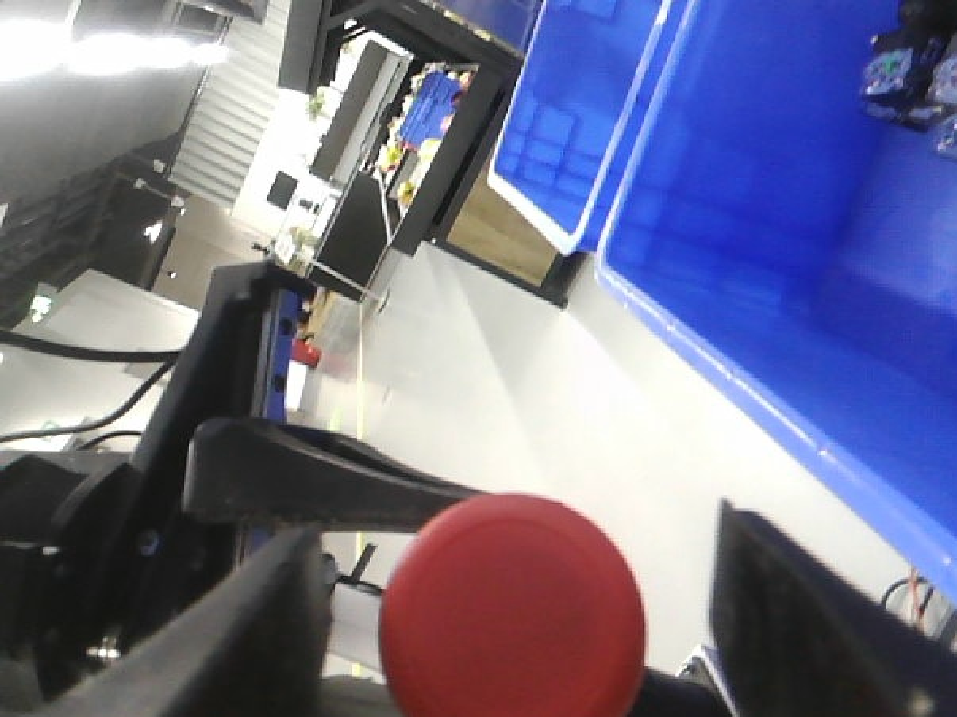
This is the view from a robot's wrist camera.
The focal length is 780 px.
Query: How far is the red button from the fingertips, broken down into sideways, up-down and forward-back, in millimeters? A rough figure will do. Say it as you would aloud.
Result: left one millimetre, down one millimetre and back eight millimetres
